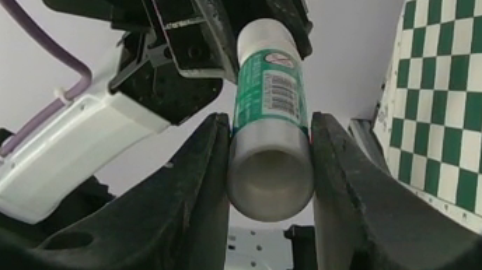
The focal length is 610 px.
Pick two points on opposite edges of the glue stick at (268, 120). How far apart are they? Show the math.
Real size ≈ 1.7 cm
Endpoints: (234, 120), (306, 120)
Size in the image = 306 - 234 = 72 px
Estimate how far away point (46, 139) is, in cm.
44.5
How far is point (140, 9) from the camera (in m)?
0.377
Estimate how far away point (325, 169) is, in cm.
11.0
